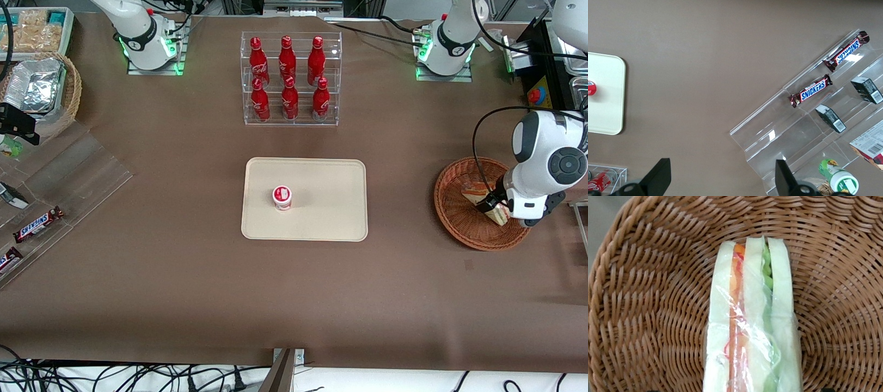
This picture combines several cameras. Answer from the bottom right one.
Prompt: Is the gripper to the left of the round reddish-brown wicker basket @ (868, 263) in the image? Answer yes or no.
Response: Yes

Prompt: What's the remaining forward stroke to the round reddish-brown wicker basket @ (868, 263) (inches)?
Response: 1.8 in

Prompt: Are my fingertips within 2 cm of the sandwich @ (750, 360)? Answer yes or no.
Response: No

